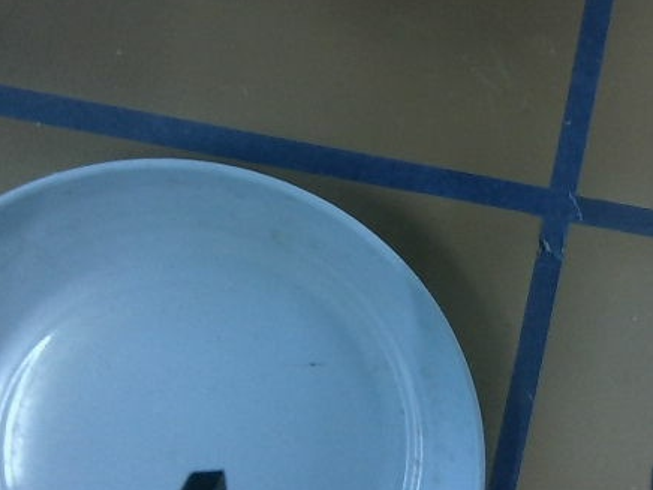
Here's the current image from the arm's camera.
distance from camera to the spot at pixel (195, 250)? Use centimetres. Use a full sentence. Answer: The camera sees the spot at pixel (195, 250) at a depth of 23.6 centimeters.
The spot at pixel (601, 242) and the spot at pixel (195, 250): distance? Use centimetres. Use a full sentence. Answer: A string stretched from the spot at pixel (601, 242) to the spot at pixel (195, 250) would measure 14.1 centimeters.
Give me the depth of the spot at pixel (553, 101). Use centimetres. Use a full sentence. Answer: The picture puts the spot at pixel (553, 101) at a depth of 23.8 centimeters.
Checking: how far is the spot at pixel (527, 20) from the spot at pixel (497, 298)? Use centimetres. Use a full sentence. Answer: The direct distance between the spot at pixel (527, 20) and the spot at pixel (497, 298) works out to 9.8 centimeters.
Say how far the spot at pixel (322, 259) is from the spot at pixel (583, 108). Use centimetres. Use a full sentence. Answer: The distance from the spot at pixel (322, 259) to the spot at pixel (583, 108) is 10.6 centimeters.
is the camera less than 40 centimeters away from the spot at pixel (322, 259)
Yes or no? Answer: yes
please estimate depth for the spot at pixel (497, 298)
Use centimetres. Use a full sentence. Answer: The estimated depth of the spot at pixel (497, 298) from the camera is 24.3 centimeters.
